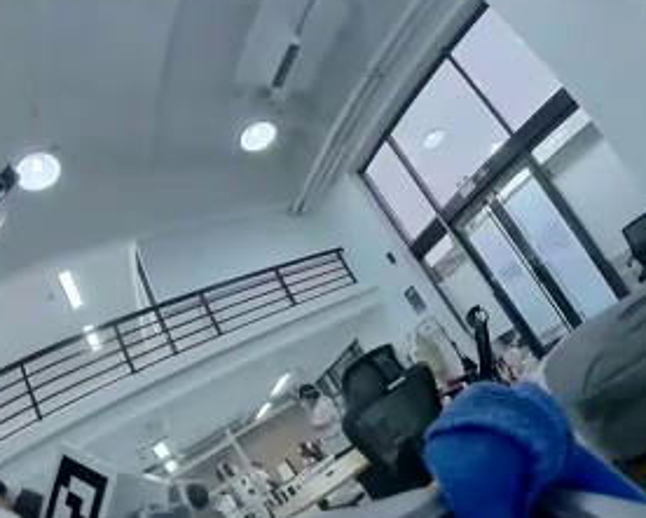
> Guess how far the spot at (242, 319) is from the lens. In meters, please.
5.96 m
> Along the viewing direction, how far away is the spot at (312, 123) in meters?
6.37 m
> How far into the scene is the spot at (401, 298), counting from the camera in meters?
6.10 m
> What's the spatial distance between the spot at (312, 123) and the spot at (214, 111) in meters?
1.60 m
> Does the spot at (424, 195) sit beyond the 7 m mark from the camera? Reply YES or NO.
NO
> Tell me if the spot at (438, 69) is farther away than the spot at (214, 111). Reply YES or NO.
NO
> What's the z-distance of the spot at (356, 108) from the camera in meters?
5.69 m
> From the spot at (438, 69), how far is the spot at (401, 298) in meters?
3.77 m
